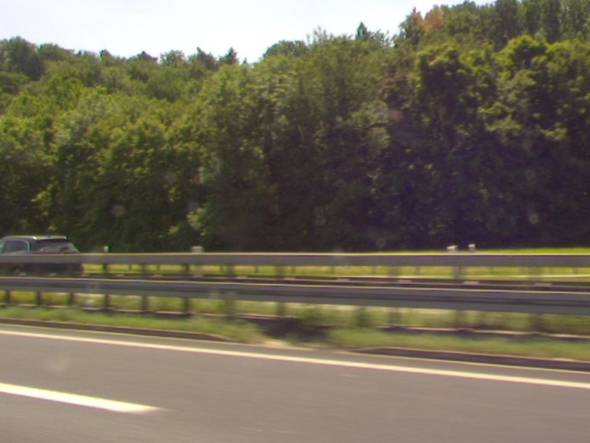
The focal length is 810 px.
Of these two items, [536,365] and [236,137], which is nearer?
[536,365]

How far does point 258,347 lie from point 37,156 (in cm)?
6822

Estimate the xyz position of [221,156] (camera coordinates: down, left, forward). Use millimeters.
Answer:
(-4430, 4941, 59772)

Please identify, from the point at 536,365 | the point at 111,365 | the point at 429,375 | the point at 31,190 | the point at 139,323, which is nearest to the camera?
the point at 429,375

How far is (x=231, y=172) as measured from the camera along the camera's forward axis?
59.5 meters

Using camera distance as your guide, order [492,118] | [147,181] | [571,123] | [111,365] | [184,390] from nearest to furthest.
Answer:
[184,390] → [111,365] → [492,118] → [571,123] → [147,181]

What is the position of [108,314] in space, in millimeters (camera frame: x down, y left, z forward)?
(1847, 3740, 17834)

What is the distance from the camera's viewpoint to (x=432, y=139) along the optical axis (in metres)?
55.9

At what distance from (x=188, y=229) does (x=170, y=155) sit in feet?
22.6

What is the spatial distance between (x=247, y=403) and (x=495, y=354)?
13.8ft

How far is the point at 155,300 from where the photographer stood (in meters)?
19.0

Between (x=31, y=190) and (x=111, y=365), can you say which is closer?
(x=111, y=365)

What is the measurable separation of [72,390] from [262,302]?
7809 millimetres

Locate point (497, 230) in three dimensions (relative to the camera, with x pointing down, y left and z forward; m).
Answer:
(0.50, -13.53, 52.89)

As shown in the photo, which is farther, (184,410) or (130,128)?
(130,128)

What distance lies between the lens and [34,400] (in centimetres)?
896

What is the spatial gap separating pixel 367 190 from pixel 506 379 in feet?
150

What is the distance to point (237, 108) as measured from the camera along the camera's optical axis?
58.0 meters

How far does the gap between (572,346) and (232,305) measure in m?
7.02

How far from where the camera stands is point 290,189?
5666 centimetres

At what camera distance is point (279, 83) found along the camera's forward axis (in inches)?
2412

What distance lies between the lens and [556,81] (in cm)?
5561

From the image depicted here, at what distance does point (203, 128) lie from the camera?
62974 mm
